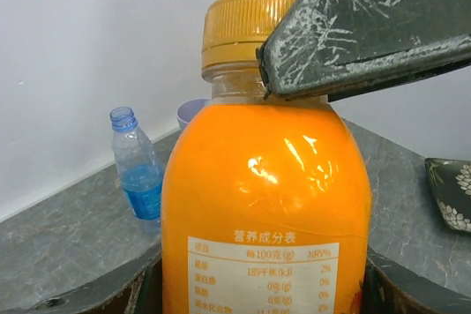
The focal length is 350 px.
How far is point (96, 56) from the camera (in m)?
0.609
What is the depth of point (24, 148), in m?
0.590
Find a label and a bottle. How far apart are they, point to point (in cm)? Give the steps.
Label: pixel (257, 296), depth ≈ 8.0 cm
Bottle: pixel (265, 214), depth ≈ 7.8 cm
Gap in the image plane ≈ 1.9 cm
Depth gap = 8.0 - 7.8 = 0.2 cm
Total distance = sqrt(gap in the image plane^2 + depth gap^2) = sqrt(1.9^2 + 0.2^2) = 1.9 cm
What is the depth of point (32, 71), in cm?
54.5
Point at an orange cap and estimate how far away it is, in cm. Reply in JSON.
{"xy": [240, 20], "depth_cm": 8.5}
